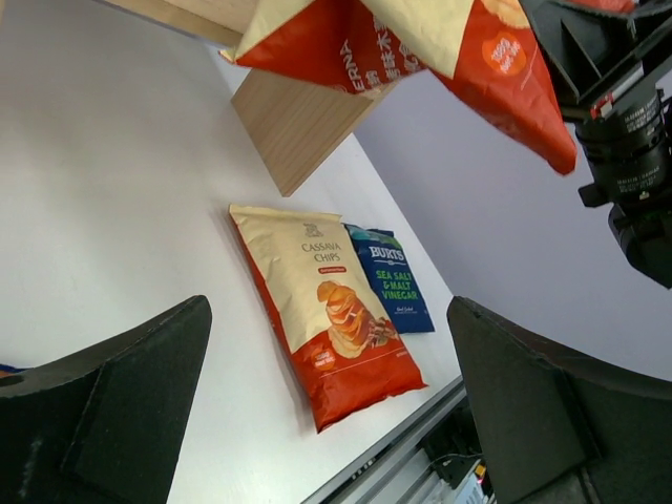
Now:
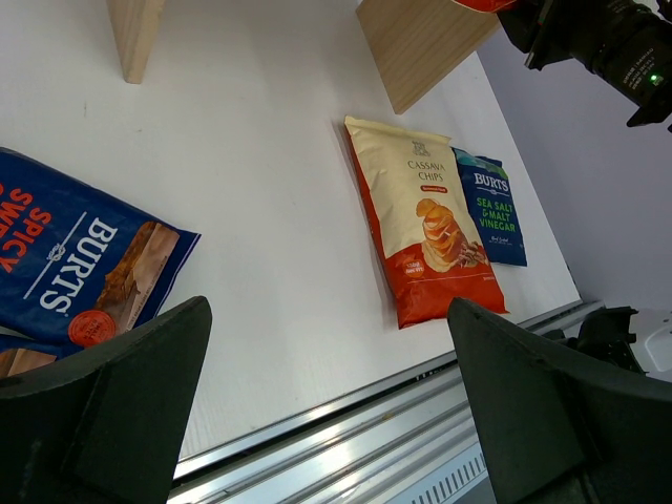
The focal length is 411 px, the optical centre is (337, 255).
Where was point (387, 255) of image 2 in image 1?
[293, 350]
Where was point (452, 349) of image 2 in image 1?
[378, 439]
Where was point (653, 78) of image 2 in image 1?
moved
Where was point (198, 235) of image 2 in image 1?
hidden
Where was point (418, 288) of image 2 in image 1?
[331, 381]
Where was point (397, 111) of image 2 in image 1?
[284, 194]
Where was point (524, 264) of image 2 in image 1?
[432, 329]
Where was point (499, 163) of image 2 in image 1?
[391, 233]
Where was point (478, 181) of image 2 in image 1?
[374, 254]
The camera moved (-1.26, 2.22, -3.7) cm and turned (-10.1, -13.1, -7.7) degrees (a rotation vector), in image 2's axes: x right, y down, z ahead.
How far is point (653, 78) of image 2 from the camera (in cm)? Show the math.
In image 1: it moved, so can't triangulate
Estimated depth ~ 32.8 cm
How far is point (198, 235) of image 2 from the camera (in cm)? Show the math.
In image 1: hidden, so can't triangulate
Estimated depth ~ 37.3 cm
